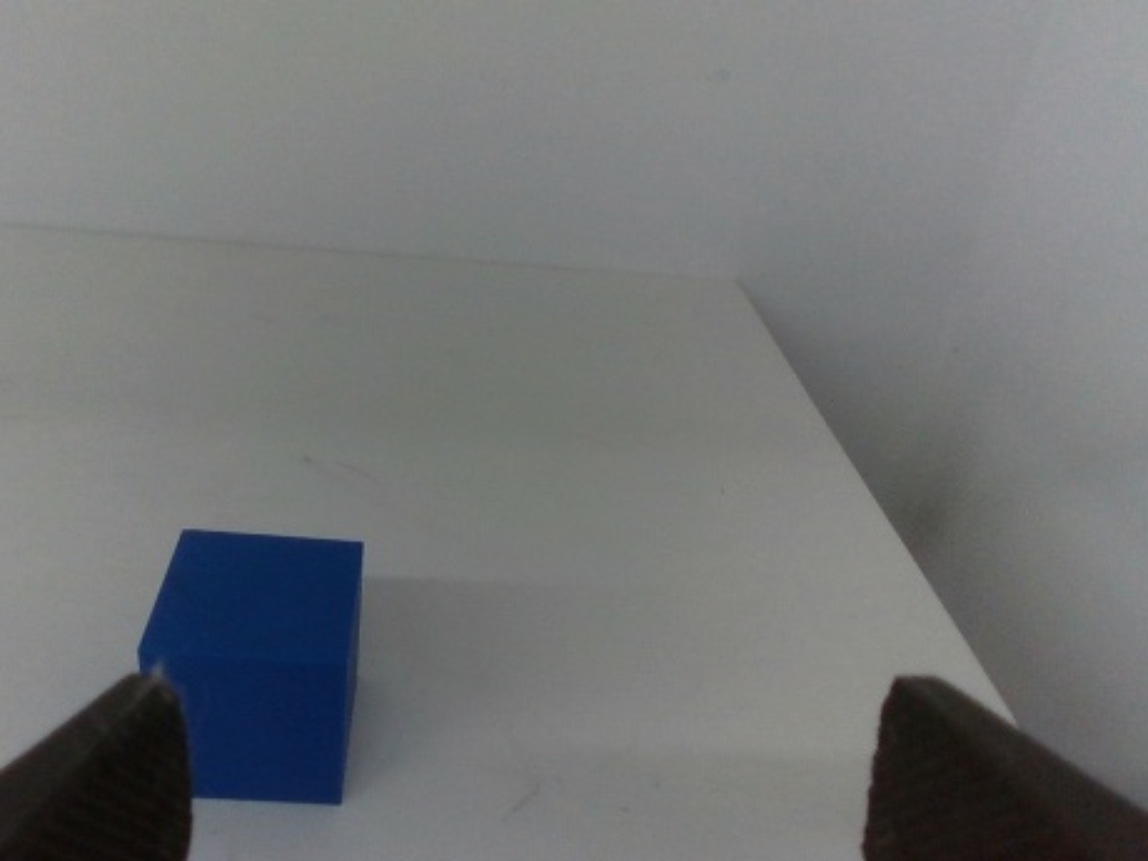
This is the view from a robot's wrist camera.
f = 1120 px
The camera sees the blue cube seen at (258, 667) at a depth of 26.9 centimeters.
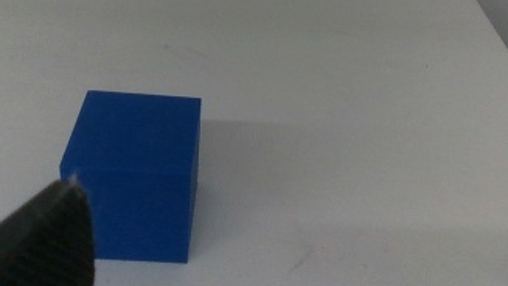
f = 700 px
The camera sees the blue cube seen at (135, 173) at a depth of 26.7 centimeters.
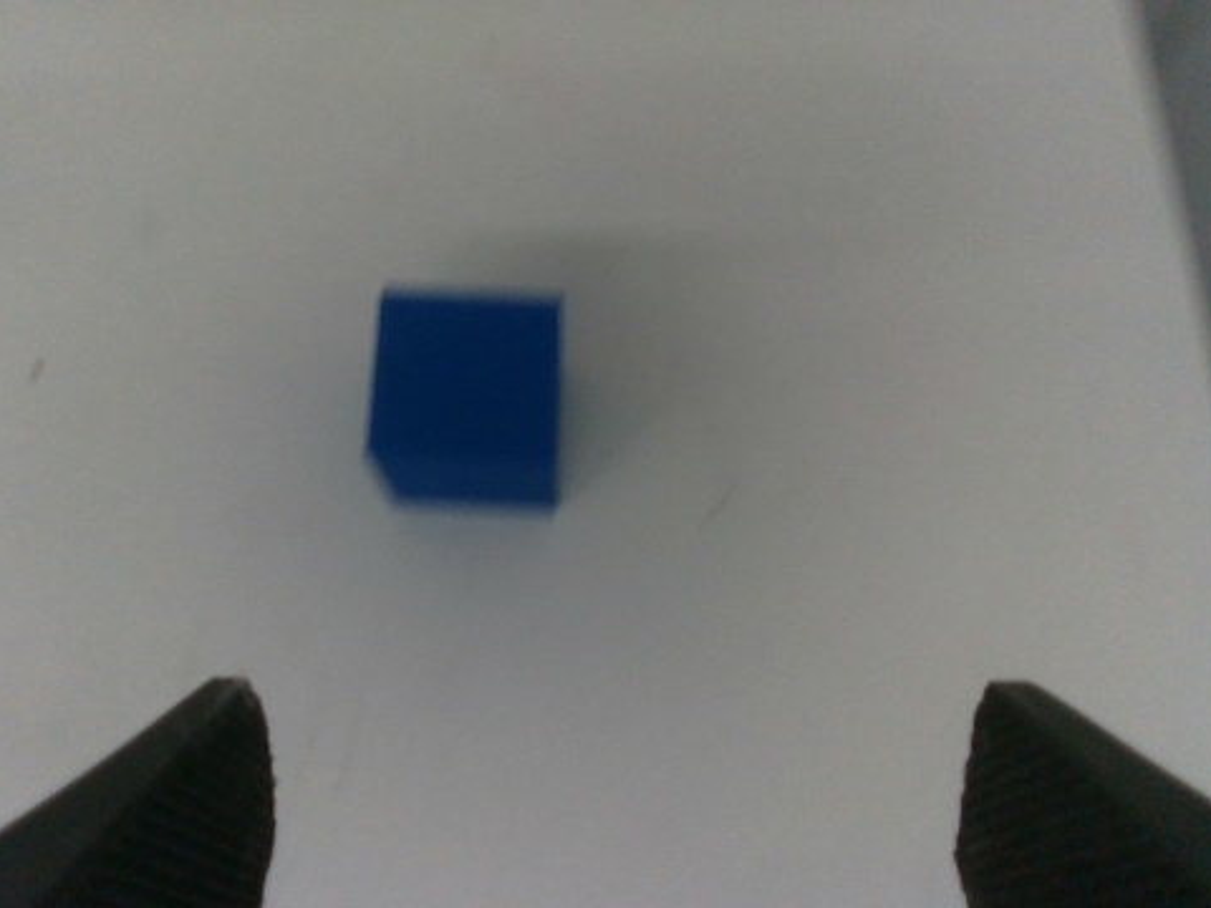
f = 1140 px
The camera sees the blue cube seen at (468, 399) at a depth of 29.7 centimeters.
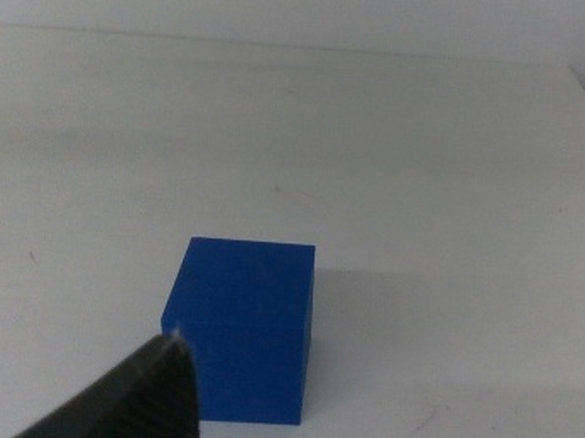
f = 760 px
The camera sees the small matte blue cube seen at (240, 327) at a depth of 26.8 centimeters.
